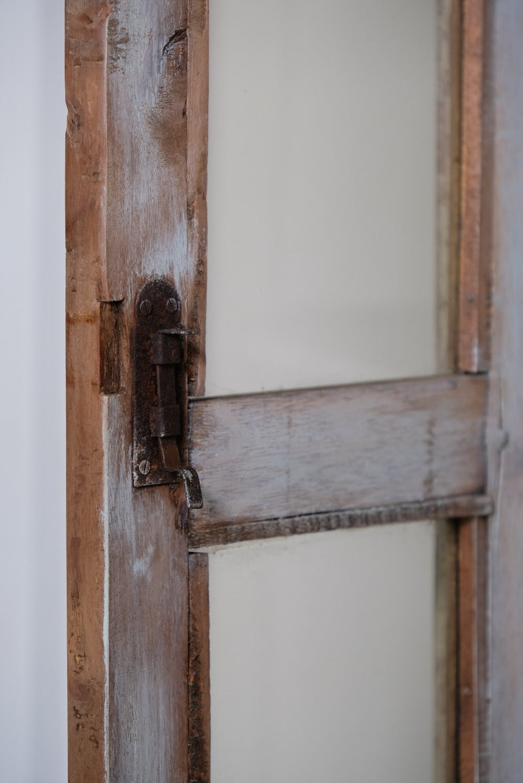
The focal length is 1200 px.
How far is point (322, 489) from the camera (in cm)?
74.9
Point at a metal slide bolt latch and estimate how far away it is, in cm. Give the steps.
Location: (160, 392)
Endpoints: (156, 278), (189, 506)
Span in the image = sqrt((189 - 156)^2 + (506 - 278)^2) = 230 px
True span: about 13.0 cm
Depth = focal length * true span / span in the image = 1200 * 13.0 / 230 = 67.8 cm
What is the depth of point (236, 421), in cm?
71.1
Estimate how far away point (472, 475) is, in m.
0.82
